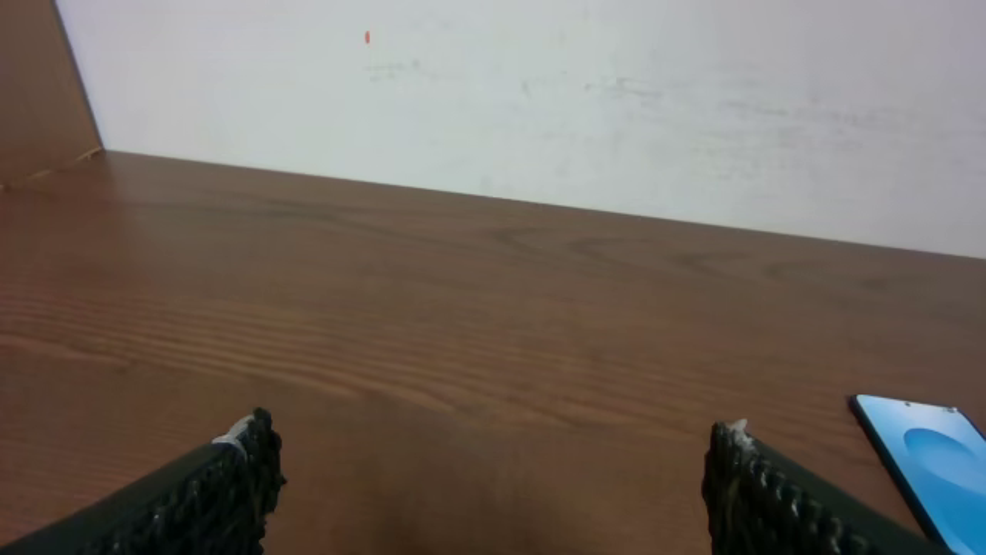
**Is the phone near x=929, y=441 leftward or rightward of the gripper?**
Right.

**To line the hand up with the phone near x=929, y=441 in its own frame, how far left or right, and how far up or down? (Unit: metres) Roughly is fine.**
Right 0.28 m, down 0.17 m.

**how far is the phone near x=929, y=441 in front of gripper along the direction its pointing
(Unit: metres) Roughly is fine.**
0.17 m.

